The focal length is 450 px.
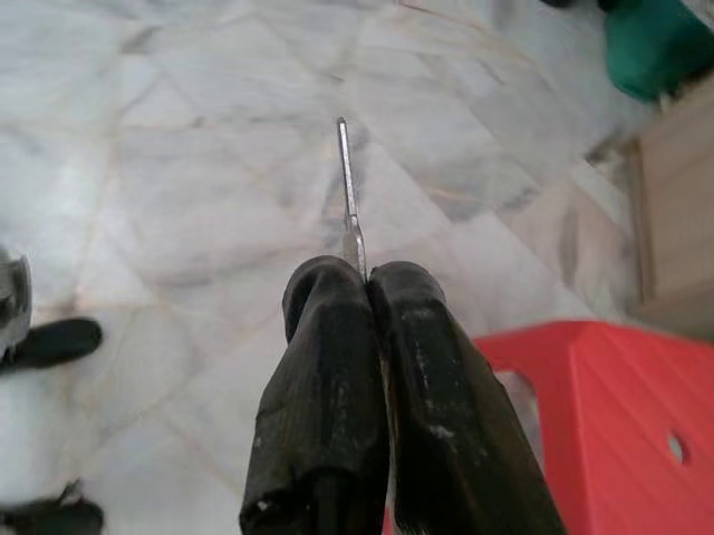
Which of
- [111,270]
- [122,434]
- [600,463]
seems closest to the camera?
[600,463]

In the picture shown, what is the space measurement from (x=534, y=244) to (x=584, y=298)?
0.576 feet

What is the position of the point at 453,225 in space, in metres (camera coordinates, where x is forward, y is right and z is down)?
(1.060, 0.231, -0.093)

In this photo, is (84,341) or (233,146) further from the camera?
(233,146)

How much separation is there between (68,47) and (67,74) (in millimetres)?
68

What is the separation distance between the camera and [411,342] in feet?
0.213

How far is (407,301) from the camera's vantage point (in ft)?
0.247

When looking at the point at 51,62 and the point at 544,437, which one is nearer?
the point at 544,437

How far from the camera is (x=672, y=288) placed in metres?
1.020

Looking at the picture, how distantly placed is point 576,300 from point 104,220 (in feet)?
3.441

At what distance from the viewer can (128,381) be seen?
2.405 ft

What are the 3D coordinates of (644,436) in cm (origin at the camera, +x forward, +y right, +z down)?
(48.4, 31.3, 18.5)

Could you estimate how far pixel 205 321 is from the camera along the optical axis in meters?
0.808

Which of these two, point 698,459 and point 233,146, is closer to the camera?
point 698,459

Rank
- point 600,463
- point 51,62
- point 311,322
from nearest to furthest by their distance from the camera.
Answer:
point 311,322, point 600,463, point 51,62

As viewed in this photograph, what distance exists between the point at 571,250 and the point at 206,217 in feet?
2.927

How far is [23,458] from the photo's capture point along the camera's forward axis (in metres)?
0.656

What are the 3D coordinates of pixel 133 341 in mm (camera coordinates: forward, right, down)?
(758, -374, 129)

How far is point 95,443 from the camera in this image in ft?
2.255

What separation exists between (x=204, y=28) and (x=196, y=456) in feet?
3.052

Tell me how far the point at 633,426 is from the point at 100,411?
2.417 feet

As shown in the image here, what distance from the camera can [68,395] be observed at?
2.298 ft

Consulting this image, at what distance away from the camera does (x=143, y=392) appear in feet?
2.407
